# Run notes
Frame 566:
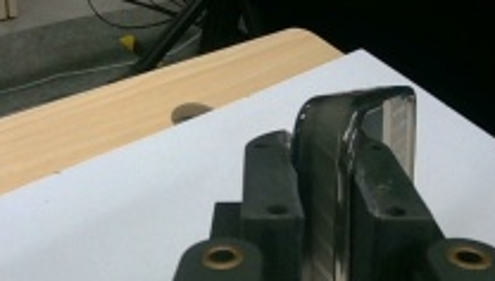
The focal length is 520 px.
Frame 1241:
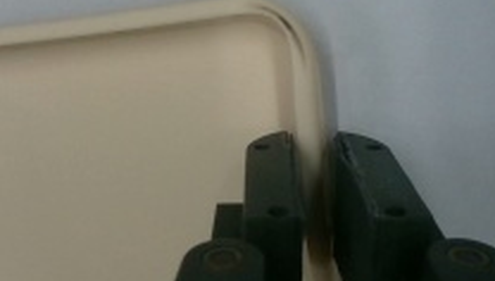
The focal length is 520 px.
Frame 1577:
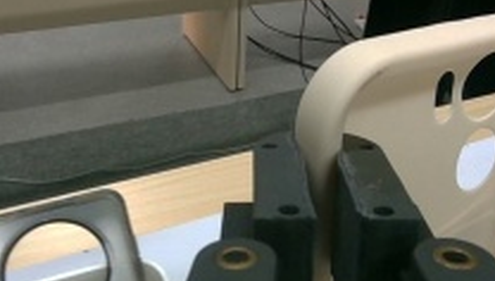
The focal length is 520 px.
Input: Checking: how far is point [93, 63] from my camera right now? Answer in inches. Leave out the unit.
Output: 83.3
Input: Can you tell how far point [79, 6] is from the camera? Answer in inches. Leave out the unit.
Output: 62.3
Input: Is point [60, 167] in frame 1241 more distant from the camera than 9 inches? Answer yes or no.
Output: No.
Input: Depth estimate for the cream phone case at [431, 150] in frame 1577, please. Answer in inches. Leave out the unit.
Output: 6.7
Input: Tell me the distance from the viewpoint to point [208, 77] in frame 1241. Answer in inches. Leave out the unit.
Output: 4.4
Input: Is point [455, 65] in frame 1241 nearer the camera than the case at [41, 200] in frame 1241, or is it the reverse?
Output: point [455, 65] in frame 1241
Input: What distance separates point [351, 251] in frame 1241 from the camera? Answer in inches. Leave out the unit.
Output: 3.2
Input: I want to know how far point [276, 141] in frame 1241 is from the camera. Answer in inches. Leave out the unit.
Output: 3.6
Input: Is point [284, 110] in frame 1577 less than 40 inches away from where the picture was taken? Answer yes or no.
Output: No.
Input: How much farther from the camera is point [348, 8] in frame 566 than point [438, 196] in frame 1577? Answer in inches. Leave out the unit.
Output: 43.5
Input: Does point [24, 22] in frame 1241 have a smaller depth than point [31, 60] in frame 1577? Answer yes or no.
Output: Yes.
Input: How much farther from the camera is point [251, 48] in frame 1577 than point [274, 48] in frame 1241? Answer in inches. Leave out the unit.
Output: 84.1
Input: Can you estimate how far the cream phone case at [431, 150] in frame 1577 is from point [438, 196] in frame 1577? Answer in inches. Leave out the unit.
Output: 0.8
